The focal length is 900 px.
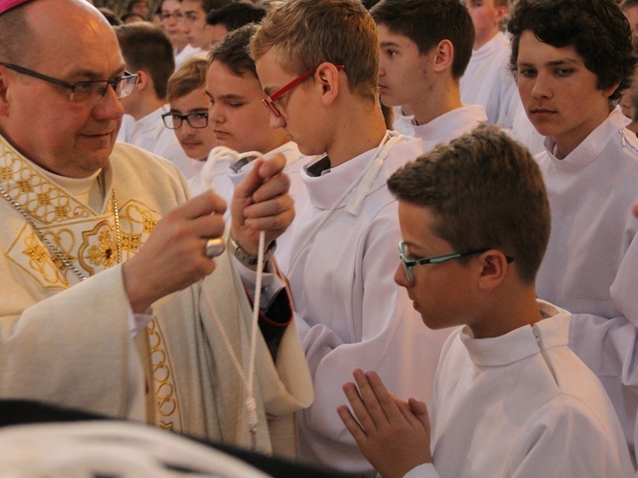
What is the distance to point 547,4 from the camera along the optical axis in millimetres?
3446

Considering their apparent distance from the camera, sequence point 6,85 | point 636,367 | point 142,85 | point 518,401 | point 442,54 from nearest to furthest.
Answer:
point 518,401 < point 6,85 < point 636,367 < point 442,54 < point 142,85

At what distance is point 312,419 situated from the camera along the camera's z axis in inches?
110

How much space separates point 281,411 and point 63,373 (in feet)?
2.08

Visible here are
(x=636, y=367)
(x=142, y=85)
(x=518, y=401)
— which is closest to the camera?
(x=518, y=401)

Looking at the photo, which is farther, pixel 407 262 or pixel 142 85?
pixel 142 85

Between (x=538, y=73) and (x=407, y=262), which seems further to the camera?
(x=538, y=73)

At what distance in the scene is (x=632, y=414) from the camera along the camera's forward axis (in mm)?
3187

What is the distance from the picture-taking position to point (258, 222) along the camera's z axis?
2277 mm

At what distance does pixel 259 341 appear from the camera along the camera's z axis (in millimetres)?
2439

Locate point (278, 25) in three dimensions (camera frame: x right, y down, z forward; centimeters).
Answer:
(-13, -71, 297)

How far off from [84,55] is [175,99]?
256 centimetres

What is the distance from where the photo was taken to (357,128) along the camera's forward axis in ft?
9.61

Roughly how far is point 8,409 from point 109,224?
162cm

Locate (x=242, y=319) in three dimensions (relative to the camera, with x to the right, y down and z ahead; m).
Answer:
(-0.21, 0.22, 2.47)

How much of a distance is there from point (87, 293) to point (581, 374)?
1204mm

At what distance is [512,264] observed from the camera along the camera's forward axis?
226 centimetres

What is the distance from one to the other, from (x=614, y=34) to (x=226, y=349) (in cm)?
195

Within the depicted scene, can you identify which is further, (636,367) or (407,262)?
(636,367)

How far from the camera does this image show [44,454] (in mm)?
739

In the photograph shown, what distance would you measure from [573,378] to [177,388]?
107cm

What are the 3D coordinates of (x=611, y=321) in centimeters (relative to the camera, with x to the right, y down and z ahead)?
(102, 29, 312)

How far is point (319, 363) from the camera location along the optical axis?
2791 mm
